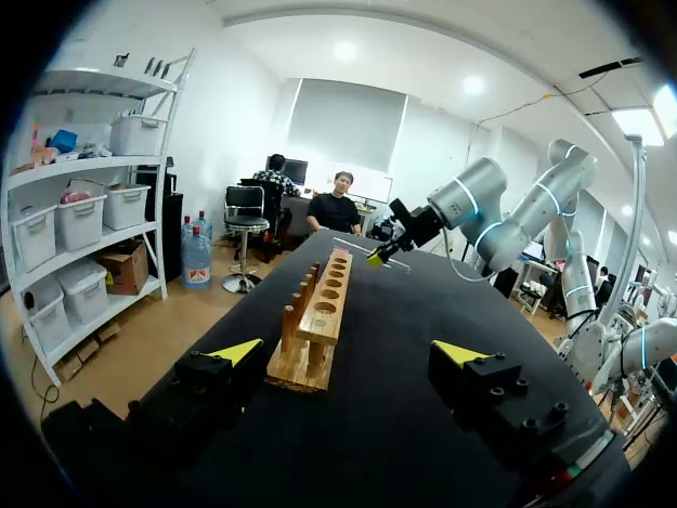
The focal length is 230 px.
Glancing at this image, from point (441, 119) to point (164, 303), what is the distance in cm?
357.7

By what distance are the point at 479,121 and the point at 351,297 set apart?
326.8cm

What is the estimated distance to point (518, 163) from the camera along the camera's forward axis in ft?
6.89

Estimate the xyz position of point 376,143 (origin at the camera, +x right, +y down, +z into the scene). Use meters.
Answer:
(0.476, -1.426, 2.670)

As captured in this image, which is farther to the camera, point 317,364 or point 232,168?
point 232,168

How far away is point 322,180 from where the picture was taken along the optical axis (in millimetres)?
2909

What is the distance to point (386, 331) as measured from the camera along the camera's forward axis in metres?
0.34

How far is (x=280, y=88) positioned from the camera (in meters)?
2.59

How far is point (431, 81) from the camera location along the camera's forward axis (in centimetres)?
184.3

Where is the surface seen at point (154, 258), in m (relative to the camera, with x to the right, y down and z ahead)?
(-1.304, 0.019, 1.227)

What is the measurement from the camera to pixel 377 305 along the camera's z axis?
42.8cm

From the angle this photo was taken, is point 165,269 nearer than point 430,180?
Yes

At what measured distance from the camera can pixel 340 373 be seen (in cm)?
24.4

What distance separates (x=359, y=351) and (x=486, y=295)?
1.785ft

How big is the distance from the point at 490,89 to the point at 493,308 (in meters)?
2.38

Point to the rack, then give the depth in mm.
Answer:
(317, 322), 199 mm

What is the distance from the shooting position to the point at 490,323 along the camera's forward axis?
0.42 metres
